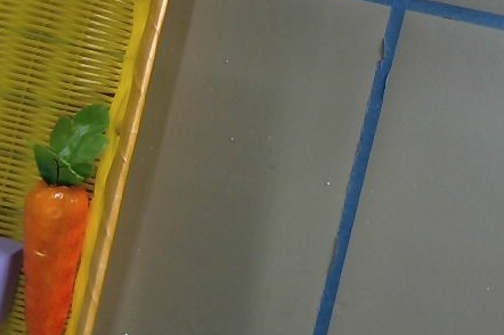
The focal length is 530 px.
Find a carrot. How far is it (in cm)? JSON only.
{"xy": [57, 202], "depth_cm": 35.7}
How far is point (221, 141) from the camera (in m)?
0.388
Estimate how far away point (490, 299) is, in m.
0.380
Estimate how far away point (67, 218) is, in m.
0.359
